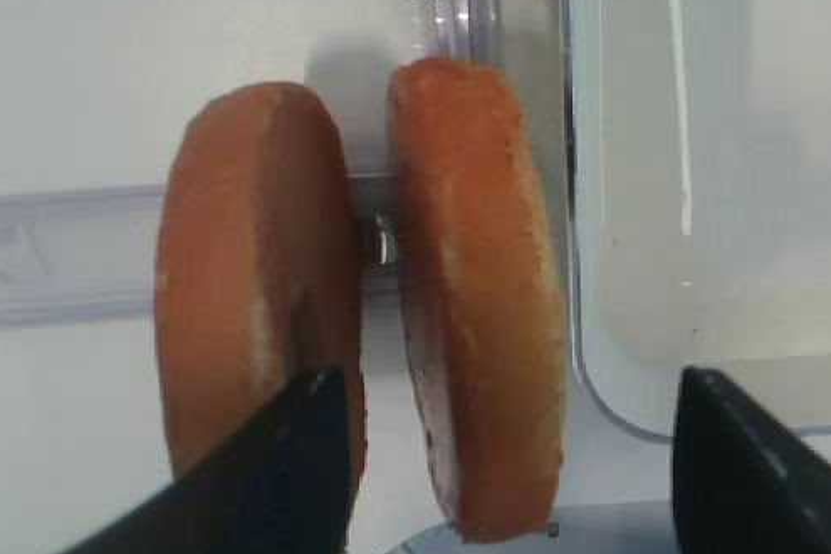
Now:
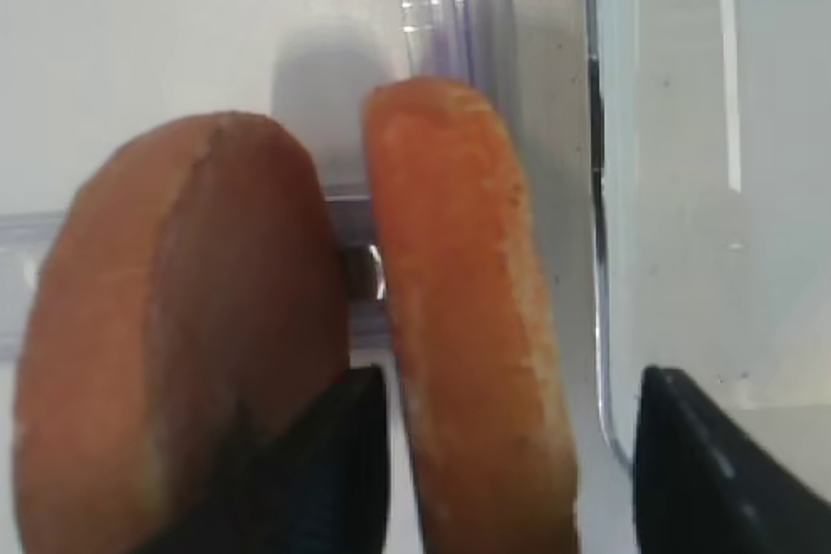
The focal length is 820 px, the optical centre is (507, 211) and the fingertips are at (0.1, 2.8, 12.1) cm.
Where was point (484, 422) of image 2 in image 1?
[498, 268]
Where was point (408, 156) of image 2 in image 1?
[438, 96]
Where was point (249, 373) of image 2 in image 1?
[307, 273]
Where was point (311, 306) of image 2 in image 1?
[340, 248]
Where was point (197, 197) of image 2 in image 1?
[277, 131]
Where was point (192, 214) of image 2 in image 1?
[275, 141]
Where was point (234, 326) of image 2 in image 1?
[299, 232]
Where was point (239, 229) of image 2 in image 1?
[301, 164]
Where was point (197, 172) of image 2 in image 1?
[277, 114]
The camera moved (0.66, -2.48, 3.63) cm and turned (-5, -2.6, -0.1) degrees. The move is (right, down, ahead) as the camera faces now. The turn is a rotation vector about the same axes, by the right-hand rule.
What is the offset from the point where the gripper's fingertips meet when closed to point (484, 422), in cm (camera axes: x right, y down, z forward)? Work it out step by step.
Match in image 1: (498, 268)
Lens distortion: small
Without the rotation = (498, 268) rotated by (5, 2.6, 0.1) degrees = (535, 196)
Parallax in y = 196 - 422 = -226 px
Pixels from centre = 196 - 211 = -15 px
Depth = (focal length * move down - pixels from centre * move ahead) / parallax = (820 * (-2.48) - (-15) * 3.63) / (-226) = (-2033.6 - (-54.45)) / (-226) = -1979.15 / (-226) = 8.8 cm
Right of the camera = (x - centre x) * depth / focal length = (484 - 507) * 8.8 / 820 = -0.2 cm
Down from the camera = (y - centre y) * depth / focal length = (422 - 211) * 8.8 / 820 = 2.3 cm
From the fingertips = (right, down, depth) - fingertips = (-0.2, 2.3, 8.8) - (0.1, 2.8, 12.1) = (-0.3, -0.5, -3.3) cm
Would the fingertips close on that exact spot? maybe
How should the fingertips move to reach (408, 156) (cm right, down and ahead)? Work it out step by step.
Match in image 1: (438, 96)
Lens distortion: small
Without the rotation = (438, 96) rotated by (5, 2.6, 0.1) degrees = (475, 22)
Parallax in y = 22 - 156 = -134 px
Pixels from centre = 22 - 211 = -189 px
Depth = (focal length * move down - pixels from centre * move ahead) / parallax = (820 * (-2.48) - (-189) * 3.63) / (-134) = (-2033.6 - (-686.07)) / (-134) = -1347.53 / (-134) = 10.1 cm
Right of the camera = (x - centre x) * depth / focal length = (408 - 507) * 10.1 / 820 = -1.2 cm
Down from the camera = (y - centre y) * depth / focal length = (156 - 211) * 10.1 / 820 = -0.7 cm
From the fingertips = (right, down, depth) - fingertips = (-1.2, -0.7, 10.1) - (0.1, 2.8, 12.1) = (-1.3, -3.5, -2.0) cm
Would the fingertips close on that exact spot? no
